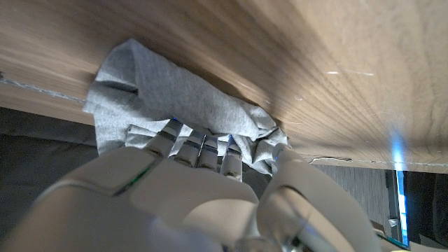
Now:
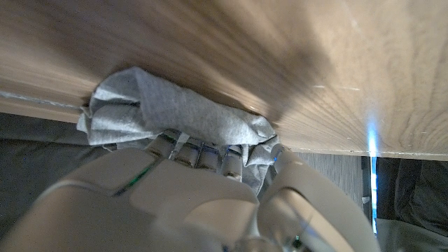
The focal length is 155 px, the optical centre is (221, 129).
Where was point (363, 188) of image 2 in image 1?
[390, 209]
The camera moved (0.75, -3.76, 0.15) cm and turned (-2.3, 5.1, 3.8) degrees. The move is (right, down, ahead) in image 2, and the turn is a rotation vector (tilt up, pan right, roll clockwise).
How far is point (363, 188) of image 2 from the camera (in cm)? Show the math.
Same point in image 1: (390, 209)
Lens distortion: small, but non-square pixels can throw off triangulation
Estimated depth ≈ 152.0 cm
